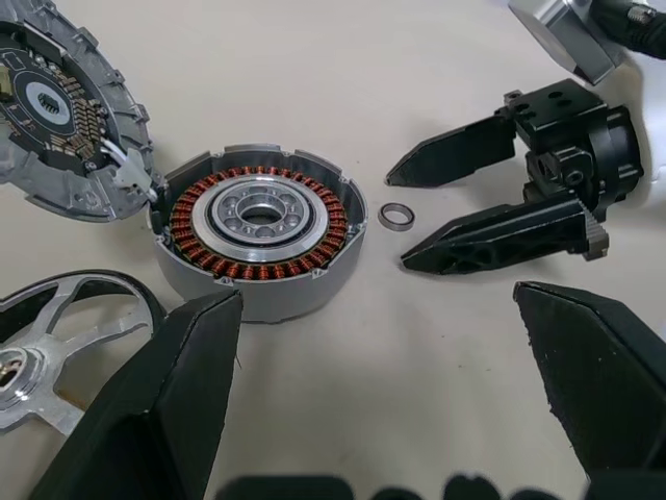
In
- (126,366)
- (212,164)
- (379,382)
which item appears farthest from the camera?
(212,164)

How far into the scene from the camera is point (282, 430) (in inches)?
5.44

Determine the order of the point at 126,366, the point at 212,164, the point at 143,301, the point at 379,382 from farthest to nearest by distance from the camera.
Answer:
1. the point at 212,164
2. the point at 379,382
3. the point at 143,301
4. the point at 126,366

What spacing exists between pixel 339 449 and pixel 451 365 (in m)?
0.06

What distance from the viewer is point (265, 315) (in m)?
0.16

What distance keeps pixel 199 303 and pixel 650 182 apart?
0.19 metres

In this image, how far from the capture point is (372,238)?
0.21 meters

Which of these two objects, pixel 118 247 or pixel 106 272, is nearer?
pixel 106 272

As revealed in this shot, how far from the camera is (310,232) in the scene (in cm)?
17.2

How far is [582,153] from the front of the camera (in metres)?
0.17

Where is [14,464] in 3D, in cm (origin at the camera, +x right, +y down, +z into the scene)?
(-9.6, 6.3, 12.1)

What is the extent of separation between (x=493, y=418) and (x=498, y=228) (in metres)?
0.07

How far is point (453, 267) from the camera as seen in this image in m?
0.18

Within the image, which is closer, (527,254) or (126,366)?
(126,366)

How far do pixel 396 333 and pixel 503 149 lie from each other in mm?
130

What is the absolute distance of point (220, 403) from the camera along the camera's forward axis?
0.270 feet

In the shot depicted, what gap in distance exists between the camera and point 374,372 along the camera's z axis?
159 millimetres

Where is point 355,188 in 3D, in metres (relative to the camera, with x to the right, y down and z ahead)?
(0.010, -0.029, 0.188)

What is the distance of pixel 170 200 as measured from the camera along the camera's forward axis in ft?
0.58

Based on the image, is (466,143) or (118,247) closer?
(118,247)

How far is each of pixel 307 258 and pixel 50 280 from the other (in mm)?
90

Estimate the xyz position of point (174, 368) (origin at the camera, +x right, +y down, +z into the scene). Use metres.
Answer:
(-0.025, 0.018, 0.064)

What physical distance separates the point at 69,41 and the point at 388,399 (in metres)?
0.18
